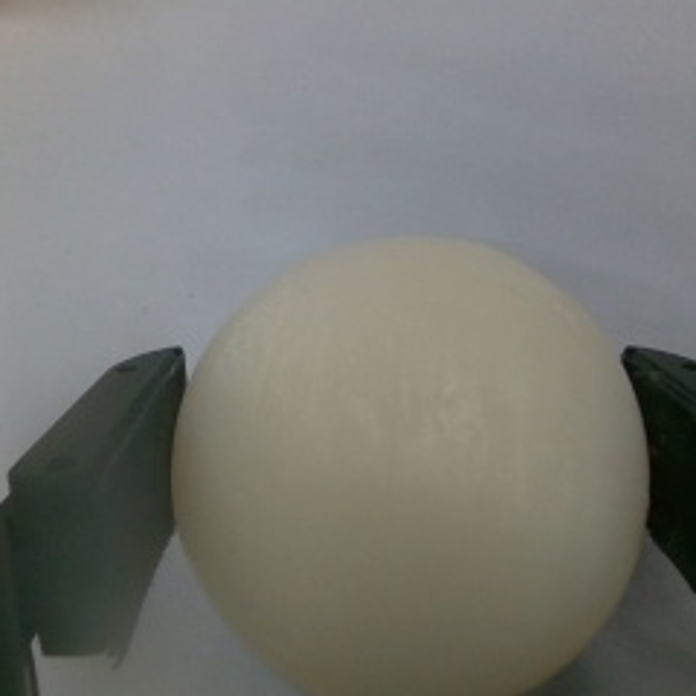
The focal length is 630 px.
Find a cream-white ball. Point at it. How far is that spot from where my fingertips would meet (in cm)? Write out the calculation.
Where the fingertips would meet: at (396, 384), depth ≈ 11.2 cm
Cream-white ball: at (410, 456), depth ≈ 7.1 cm
Forward = object depth − fingertip depth = 7.1 − 11.2 = -4.1 cm
Right of the fingertips ≈ -0.2 cm
Down from the fingertips ≈ 0.6 cm
Distance = √(forward² + right² + down²) = √((-4.1)² + (-0.2)² + 0.6²) = 4.1 cm
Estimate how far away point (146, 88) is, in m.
0.16
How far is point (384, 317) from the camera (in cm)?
7.7
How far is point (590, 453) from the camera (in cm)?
7.4
